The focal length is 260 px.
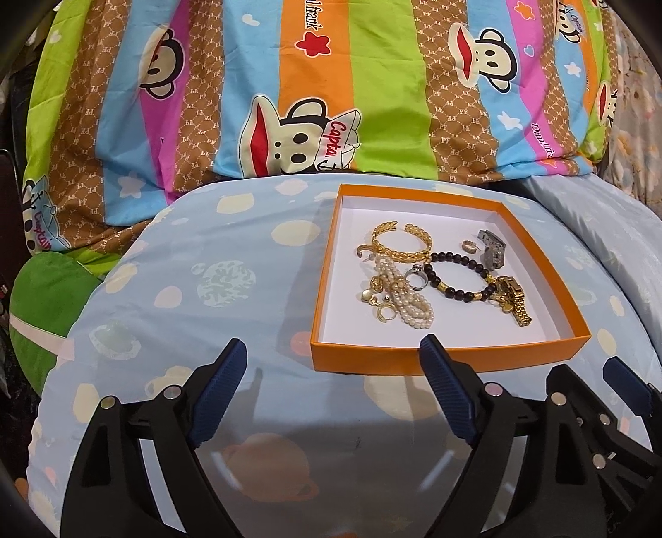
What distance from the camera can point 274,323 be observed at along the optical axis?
0.171 metres

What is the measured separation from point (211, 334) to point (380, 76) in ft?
1.586

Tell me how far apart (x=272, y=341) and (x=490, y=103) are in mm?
605

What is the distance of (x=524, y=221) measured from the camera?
0.290 m

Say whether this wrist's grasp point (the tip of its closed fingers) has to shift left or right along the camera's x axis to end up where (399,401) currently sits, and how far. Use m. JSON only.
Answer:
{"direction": "right", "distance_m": 0.039}

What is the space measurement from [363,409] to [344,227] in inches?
7.10

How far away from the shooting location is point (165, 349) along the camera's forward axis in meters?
0.149

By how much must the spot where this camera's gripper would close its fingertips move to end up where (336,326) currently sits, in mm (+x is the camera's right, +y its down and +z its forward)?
(4, 4, 39)

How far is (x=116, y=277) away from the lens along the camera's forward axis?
20.3cm

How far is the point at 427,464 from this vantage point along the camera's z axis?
0.097m

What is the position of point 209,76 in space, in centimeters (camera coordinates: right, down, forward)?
(-24.9, -39.5, 36.6)

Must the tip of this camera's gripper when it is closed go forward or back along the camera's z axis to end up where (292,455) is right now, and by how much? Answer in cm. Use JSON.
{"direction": "back", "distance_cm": 2.6}

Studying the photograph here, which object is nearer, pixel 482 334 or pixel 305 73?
pixel 482 334

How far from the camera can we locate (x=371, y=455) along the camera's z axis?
10.4 centimetres

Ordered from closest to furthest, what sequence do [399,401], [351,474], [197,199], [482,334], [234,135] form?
1. [351,474]
2. [399,401]
3. [482,334]
4. [197,199]
5. [234,135]

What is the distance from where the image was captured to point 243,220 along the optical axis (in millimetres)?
275

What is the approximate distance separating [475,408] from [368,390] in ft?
0.267

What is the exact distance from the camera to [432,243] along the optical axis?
0.242m

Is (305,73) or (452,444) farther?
(305,73)

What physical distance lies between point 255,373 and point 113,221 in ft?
1.503

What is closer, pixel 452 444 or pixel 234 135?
pixel 452 444

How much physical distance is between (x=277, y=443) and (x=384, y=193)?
0.266 m

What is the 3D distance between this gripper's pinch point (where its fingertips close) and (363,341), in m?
0.039

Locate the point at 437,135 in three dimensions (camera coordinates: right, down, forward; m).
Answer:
(0.195, -0.246, 0.393)

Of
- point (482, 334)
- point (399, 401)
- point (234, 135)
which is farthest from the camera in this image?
point (234, 135)

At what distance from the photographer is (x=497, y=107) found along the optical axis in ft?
1.257

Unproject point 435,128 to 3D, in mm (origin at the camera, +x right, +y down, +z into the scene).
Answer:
(195, -261, 394)
